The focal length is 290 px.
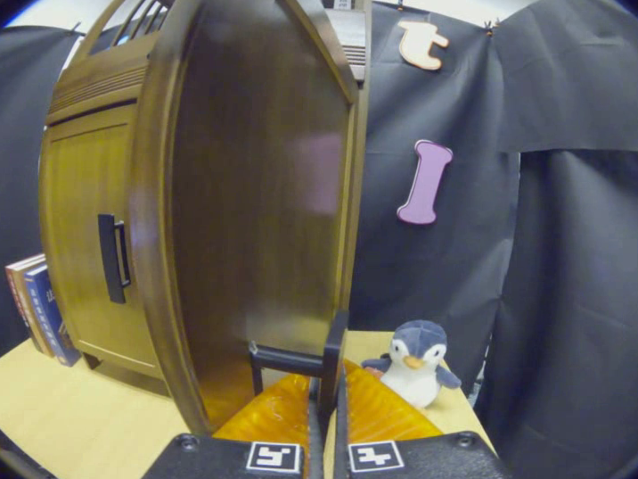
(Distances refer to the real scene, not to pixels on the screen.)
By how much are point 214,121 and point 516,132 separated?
1093 millimetres

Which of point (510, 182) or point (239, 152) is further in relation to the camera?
point (510, 182)

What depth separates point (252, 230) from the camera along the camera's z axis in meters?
0.129

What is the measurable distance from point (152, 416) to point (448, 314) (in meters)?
1.015

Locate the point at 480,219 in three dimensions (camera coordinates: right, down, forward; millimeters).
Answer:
(592, -88, 927)

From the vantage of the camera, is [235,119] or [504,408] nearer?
[235,119]

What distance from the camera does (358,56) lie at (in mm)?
285

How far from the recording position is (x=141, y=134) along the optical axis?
0.226 ft

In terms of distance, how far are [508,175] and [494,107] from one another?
12.62 inches

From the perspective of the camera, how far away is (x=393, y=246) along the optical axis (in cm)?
92.2

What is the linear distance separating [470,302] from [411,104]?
84.8 cm

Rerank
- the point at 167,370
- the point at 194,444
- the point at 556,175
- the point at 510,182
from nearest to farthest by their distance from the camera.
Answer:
1. the point at 194,444
2. the point at 167,370
3. the point at 556,175
4. the point at 510,182

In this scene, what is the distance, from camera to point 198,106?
0.082 meters

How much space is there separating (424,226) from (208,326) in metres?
0.916

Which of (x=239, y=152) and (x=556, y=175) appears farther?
(x=556, y=175)

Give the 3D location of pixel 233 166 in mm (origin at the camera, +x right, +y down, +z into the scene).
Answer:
(-35, -34, 108)

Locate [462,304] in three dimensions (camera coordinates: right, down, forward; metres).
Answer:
(0.550, 0.277, 0.964)

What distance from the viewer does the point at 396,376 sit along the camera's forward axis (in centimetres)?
39.8

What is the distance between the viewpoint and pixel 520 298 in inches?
31.42

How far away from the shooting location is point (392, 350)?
0.415m

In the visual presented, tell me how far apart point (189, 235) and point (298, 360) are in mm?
84

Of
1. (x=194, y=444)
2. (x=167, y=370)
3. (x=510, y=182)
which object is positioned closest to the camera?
(x=194, y=444)

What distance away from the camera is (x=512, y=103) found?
2.553ft
